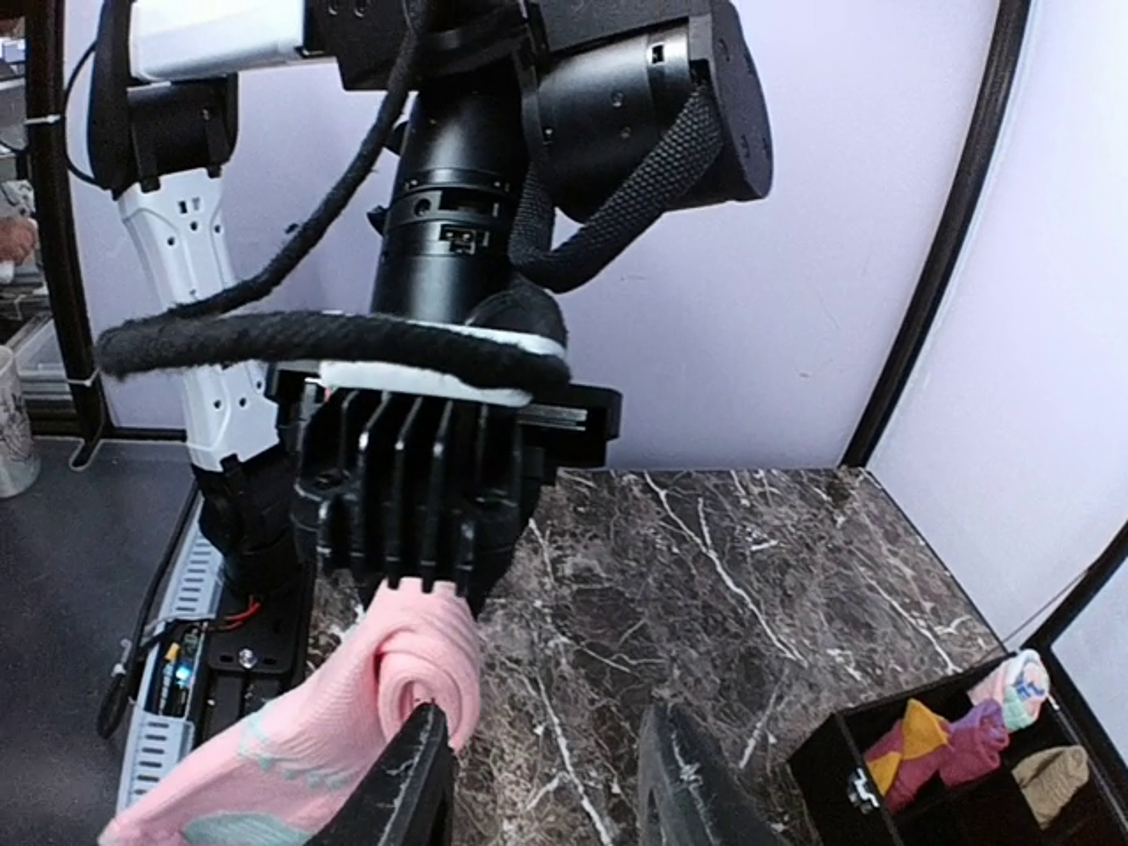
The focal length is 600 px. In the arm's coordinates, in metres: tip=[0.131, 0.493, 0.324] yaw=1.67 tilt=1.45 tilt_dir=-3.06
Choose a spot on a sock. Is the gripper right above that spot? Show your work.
Sock: pixel (906, 756)
Going straight down, the gripper lands: below the picture
Gap right in the picture: about 0.302 m
Gap up in the picture: about 0.106 m
Picture right, in the arm's axes = (cos(yaw), sin(yaw)) = (cos(1.67), sin(1.67)) = (-0.099, 0.995)
Picture up, in the arm's axes = (-sin(yaw), cos(yaw)) = (-0.995, -0.099)
Move = gap right * picture right + gap up * picture up = 0.302 * (-0.099, 0.995) + 0.106 * (-0.995, -0.099) = (-0.135, 0.290) m
New position = tip + move = (0.131, 0.493) + (-0.135, 0.290) = (-0.004, 0.783) m
Length of the move = sqrt((-0.135)^2 + 0.290^2) = 0.320 m
Lined up (within 0.02 m)? 0.320 >= 0.02, so no
